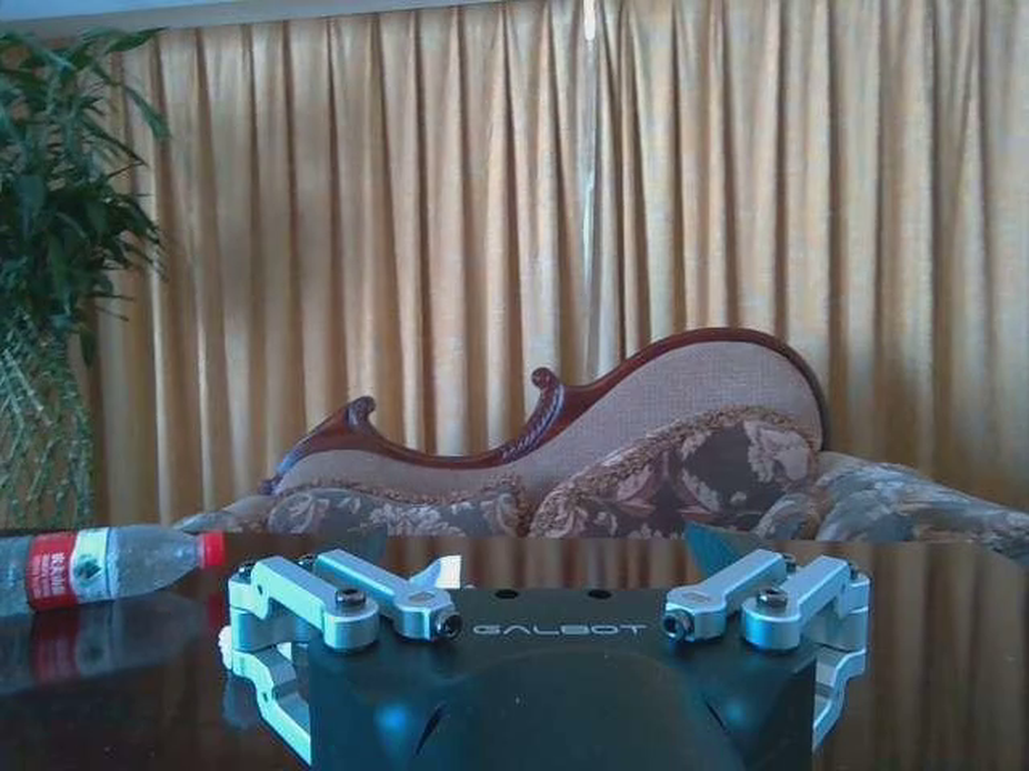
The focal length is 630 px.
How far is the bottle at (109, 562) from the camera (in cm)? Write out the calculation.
Real size ≈ 5.8 cm
Edge pixels: (106, 529), (114, 597)
Apparent size = √((114 - 106)² + (597 - 529)²) = 68 px
Distance = focal length × real size / apparent size = 630 × 5.8 / 68 = 53.7 cm
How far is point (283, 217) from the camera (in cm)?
247.6
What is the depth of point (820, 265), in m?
2.267
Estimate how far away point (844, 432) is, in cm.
228.1
